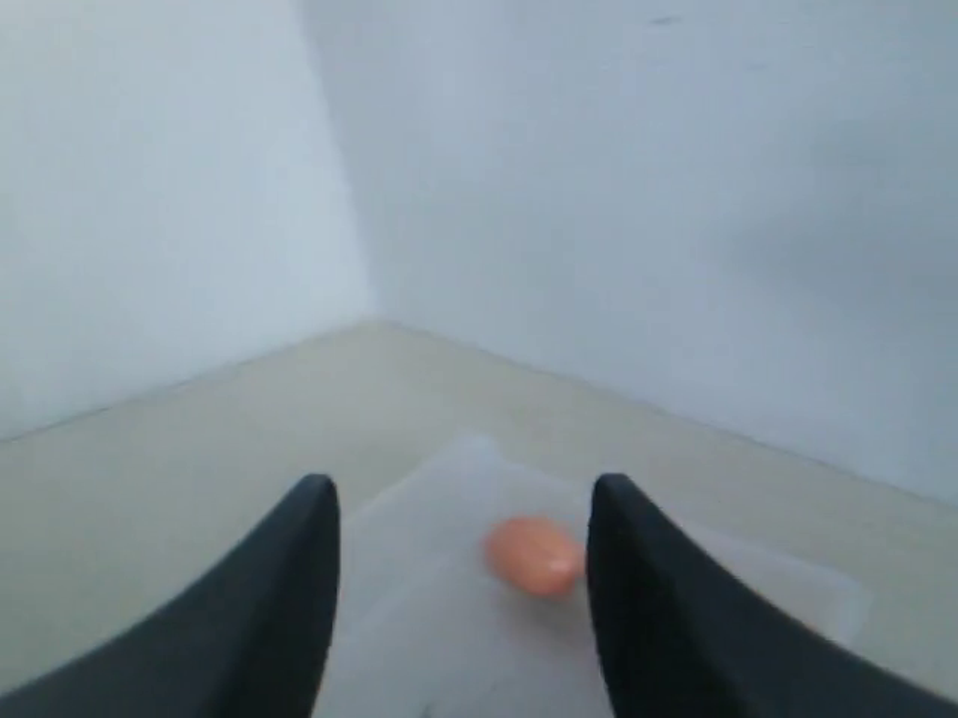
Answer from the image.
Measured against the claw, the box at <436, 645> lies left.
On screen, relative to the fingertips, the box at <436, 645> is lower.
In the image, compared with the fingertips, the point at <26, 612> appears lower.
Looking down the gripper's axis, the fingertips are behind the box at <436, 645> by 0.216 m.
